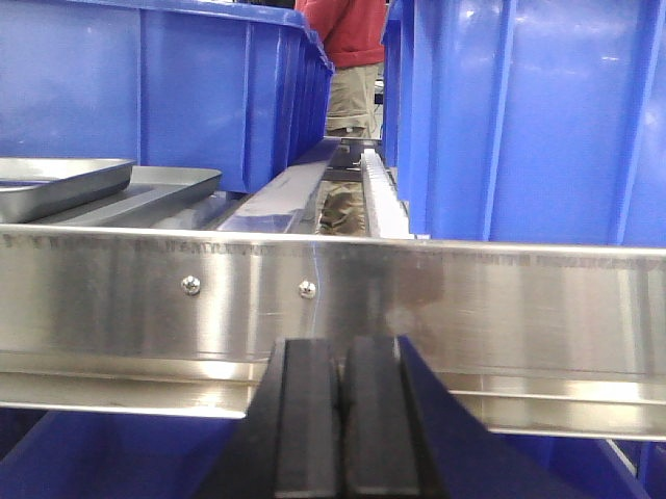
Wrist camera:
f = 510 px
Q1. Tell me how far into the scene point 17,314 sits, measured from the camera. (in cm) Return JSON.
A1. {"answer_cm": 25.2}

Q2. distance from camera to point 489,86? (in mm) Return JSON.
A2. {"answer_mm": 260}

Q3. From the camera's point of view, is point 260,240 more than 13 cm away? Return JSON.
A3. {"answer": true}

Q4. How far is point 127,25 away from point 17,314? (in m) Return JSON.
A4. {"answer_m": 0.322}

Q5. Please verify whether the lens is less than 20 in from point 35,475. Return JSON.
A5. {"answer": false}

